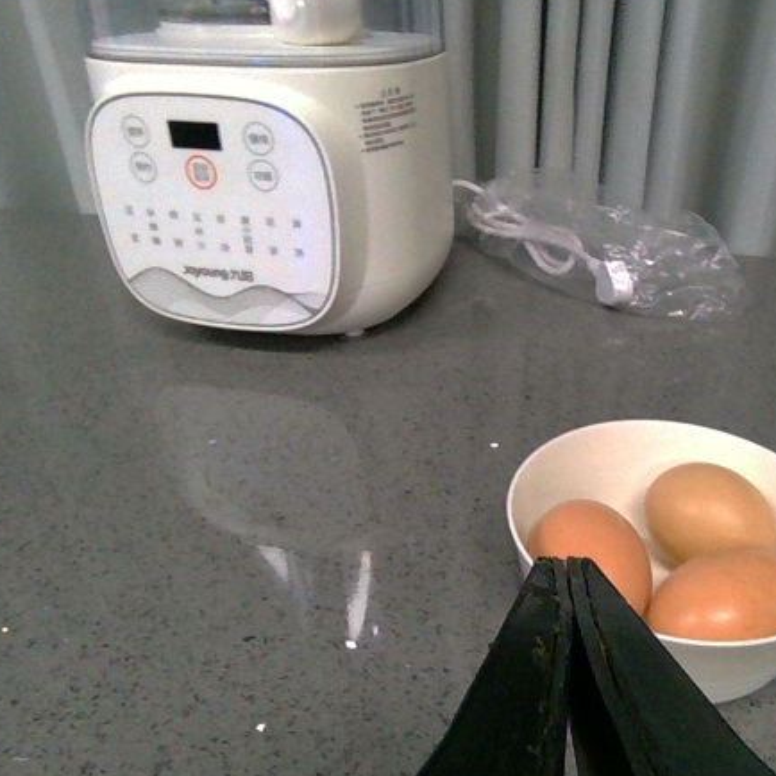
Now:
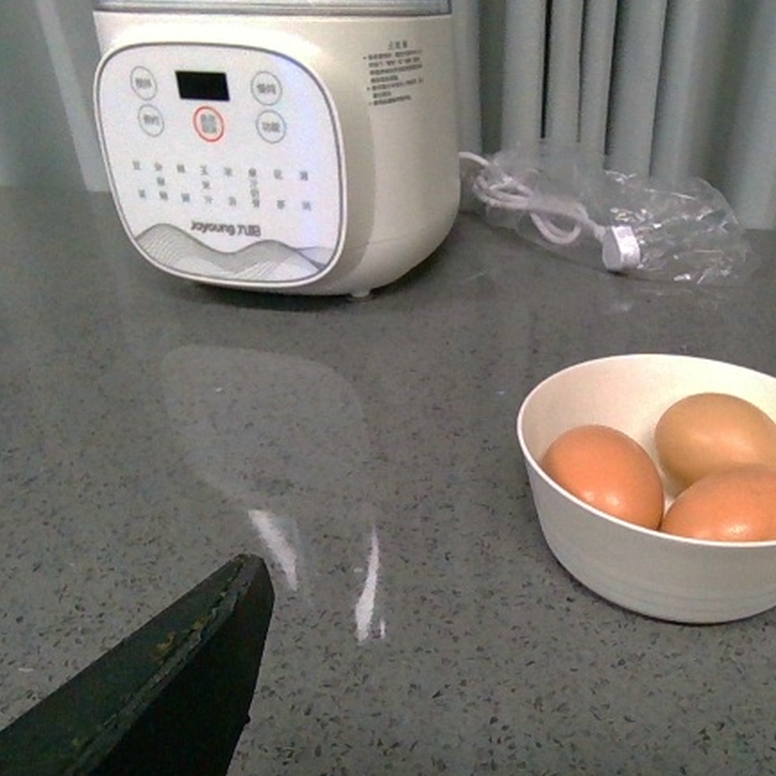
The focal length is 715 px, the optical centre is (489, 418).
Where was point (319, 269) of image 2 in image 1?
[312, 313]
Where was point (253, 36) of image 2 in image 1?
[244, 88]
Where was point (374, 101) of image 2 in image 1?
[366, 148]
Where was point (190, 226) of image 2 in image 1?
[183, 270]
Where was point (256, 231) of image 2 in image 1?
[249, 276]
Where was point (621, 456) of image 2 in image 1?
[609, 536]
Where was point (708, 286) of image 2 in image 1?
[701, 322]
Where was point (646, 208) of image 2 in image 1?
[639, 243]
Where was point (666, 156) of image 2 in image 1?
[660, 184]
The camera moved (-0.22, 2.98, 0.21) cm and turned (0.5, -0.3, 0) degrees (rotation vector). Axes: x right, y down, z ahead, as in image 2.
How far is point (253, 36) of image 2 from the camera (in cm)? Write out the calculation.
In image 1: (244, 88)
Lens distortion: small
With the camera's turn undone = (244, 88) rotated by (-0.5, 0.3, 0) degrees = (249, 96)
Shift in y = 96 - 36 = 60 px
Pixels from centre = 96 - 418 = -322 px
Depth = (focal length × move down - pixels from centre × move ahead) / shift = (715 × 2.98 - (-322) × 0.21) / 60 = (2130.7 - (-67.62)) / 60 = 2198.32 / 60 = 36.6 cm
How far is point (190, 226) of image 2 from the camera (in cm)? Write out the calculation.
In image 1: (183, 270)
Lens distortion: small
With the camera's turn undone = (183, 270) rotated by (-0.5, 0.3, 0) degrees = (188, 277)
Shift in y = 277 - 226 = 51 px
Pixels from centre = 277 - 418 = -141 px
Depth = (focal length × move down - pixels from centre × move ahead) / shift = (715 × 2.98 - (-141) × 0.21) / 51 = (2130.7 - (-29.61)) / 51 = 2160.31 / 51 = 42.4 cm
